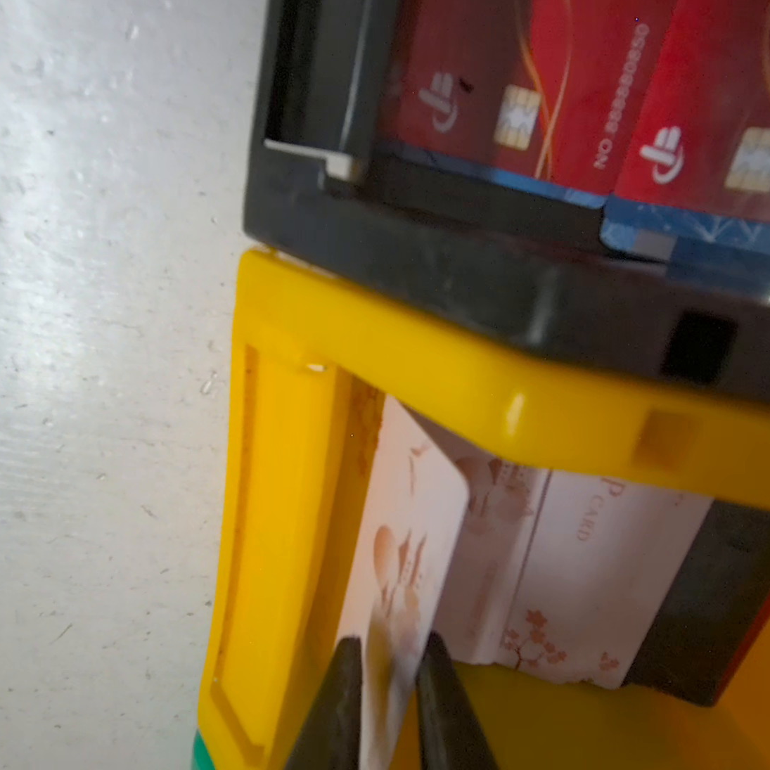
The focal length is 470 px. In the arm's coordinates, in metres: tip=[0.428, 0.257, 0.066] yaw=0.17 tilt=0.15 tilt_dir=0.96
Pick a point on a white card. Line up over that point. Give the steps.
White card: pixel (402, 550)
Going straight down, the gripper lands at: (379, 502)
Gap right in the picture ~ 0.001 m
Gap up in the picture ~ 0.027 m (measured parallel to the ground, though from here the point appears below the landing spot)
Picture right, in the arm's axes = (cos(yaw), sin(yaw)) = (cos(0.17), sin(0.17)) = (0.986, 0.169)
Picture up, in the arm's axes = (-sin(yaw), cos(yaw)) = (-0.169, 0.986)
Move = gap right * picture right + gap up * picture up = 0.001 * (0.986, 0.169) + 0.027 * (-0.169, 0.986) = (-0.004, 0.027) m
Target = tip + move = (0.428, 0.257) + (-0.004, 0.027) = (0.424, 0.284) m
Length of the move = sqrt((-0.004)**2 + 0.027**2) = 0.027 m
Lined up to begin with (within 0.02 m)? 0.027 >= 0.02, so no
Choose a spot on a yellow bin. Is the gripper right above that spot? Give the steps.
Yellow bin: pixel (474, 409)
Going straight down, the gripper lands at: (379, 502)
Gap right in the picture ~ 0.006 m
Gap up in the picture ~ 0.062 m
Picture right, in the arm's axes = (cos(yaw), sin(yaw)) = (cos(0.17), sin(0.17)) = (0.986, 0.169)
Picture up, in the arm's axes = (-sin(yaw), cos(yaw)) = (-0.169, 0.986)
Move = gap right * picture right + gap up * picture up = 0.006 * (0.986, 0.169) + 0.062 * (-0.169, 0.986) = (-0.005, 0.062) m
Target = tip + move = (0.428, 0.257) + (-0.005, 0.062) = (0.423, 0.319) m
Length of the move = sqrt((-0.005)**2 + 0.062**2) = 0.062 m
Lined up (within 0.02 m)? 0.062 >= 0.02, so no
